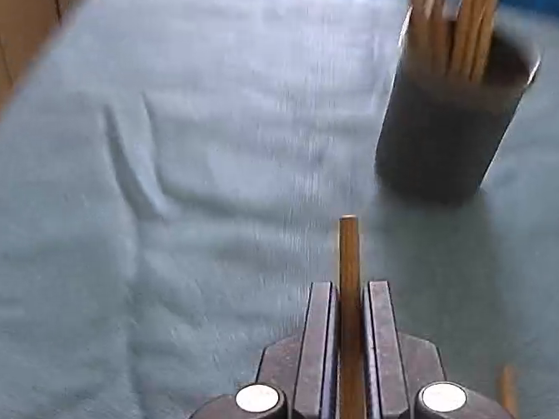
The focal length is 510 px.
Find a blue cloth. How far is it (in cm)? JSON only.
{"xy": [140, 226], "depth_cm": 27.7}
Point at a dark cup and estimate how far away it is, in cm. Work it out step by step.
Location: (441, 136)
Edge pixels: (389, 100), (507, 128)
Apparent span = sqrt((507 - 389)**2 + (128 - 100)**2) = 121 px
Actual span ~ 7.2 cm
Depth = focal length * actual span / apparent span = 510 * 7.2 / 121 = 30.3 cm
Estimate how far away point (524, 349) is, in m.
0.262
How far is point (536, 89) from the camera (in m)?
0.448
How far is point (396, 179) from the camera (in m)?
0.326
